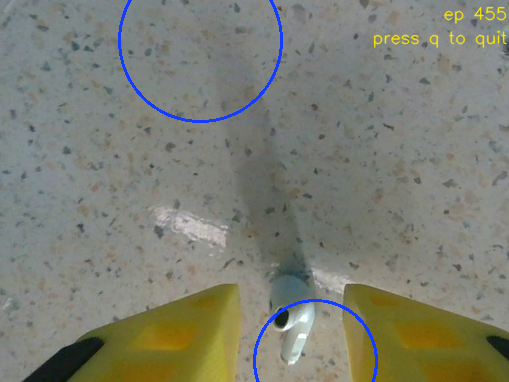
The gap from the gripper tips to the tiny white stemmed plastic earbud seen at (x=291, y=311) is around 0.9 centimeters.
